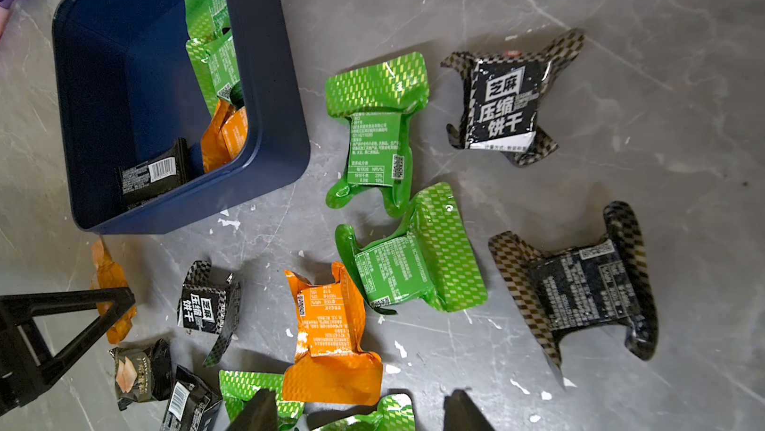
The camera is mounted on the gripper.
Q1. When the patterned black packet at [576, 289] is moved to the shallow navy blue storage box at [133, 104], does it go right or left in the photo?
A1. left

Q2. To back off from the orange packet at [333, 373], should the gripper slide right or left?
A2. right

Q3. Along the horizontal axis, is the end effector right of the green packet at [418, 263]?
A3. no

Q4. Does the green packet at [418, 263] have to move farther from or closer to the camera to get to the shallow navy blue storage box at [133, 104]?
A4. farther

Q5. To be at the shallow navy blue storage box at [133, 104], must the patterned black packet at [576, 289] go farther from the camera or closer to it?
A5. farther

Q6. When the orange packet at [333, 373] is moved over to the shallow navy blue storage box at [133, 104], does it end up farther from the camera or closer to it?
A6. farther

